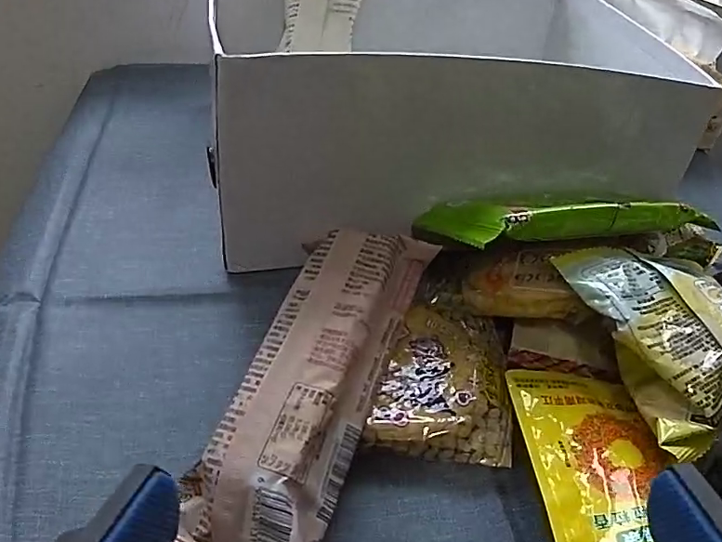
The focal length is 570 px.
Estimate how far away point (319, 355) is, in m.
0.215
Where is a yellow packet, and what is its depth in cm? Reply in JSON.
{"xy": [595, 455], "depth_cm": 22.2}
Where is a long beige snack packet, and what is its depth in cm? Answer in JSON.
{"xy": [275, 463], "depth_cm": 18.5}
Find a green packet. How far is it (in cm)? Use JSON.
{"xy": [476, 224], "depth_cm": 24.7}
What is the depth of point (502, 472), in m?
0.234
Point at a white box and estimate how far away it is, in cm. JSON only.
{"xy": [481, 81], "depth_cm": 24.7}
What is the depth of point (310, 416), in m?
0.198
